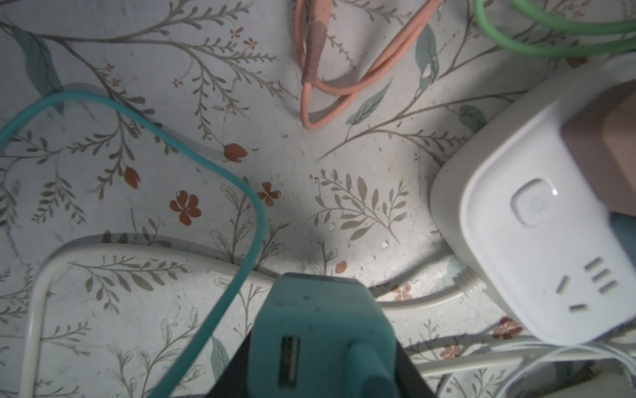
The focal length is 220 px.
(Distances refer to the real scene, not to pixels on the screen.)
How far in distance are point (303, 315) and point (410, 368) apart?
0.117 feet

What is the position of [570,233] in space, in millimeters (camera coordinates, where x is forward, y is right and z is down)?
(91, 103, 13)

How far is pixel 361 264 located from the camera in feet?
0.417

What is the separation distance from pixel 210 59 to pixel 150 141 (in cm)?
5.0

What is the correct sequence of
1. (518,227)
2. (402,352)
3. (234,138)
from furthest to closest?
(234,138), (518,227), (402,352)

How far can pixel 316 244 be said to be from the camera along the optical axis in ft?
0.410

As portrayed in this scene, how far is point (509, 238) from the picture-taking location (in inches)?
3.65

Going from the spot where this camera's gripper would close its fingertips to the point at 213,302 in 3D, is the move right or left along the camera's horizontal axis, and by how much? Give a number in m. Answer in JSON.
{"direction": "left", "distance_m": 0.061}

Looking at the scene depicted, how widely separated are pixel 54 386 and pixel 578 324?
292mm

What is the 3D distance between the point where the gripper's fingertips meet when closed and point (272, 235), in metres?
0.050

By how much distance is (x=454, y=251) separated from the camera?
0.116 metres

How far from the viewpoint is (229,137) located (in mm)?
115

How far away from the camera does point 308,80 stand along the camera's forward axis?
89 mm

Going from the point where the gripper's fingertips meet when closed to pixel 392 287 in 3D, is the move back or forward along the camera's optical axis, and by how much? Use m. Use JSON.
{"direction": "forward", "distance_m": 0.035}

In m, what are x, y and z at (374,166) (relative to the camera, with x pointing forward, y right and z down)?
(0.118, 0.030, -0.016)

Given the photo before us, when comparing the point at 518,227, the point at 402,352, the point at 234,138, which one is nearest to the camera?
the point at 402,352

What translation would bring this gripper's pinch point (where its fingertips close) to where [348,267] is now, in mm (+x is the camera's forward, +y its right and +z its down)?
(33, 18, -14)

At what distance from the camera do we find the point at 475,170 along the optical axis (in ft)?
0.295

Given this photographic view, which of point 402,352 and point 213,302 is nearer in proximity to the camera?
point 402,352

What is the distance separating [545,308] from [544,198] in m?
0.047

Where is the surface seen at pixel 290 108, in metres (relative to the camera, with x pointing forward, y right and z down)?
(0.113, -0.014, -0.042)

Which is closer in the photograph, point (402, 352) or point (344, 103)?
point (402, 352)

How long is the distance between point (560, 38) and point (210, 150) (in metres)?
0.180

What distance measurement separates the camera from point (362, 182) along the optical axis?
0.119 metres

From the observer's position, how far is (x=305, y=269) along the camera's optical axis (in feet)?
0.419

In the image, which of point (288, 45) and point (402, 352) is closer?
point (402, 352)

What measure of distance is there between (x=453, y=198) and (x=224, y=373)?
10.3 cm
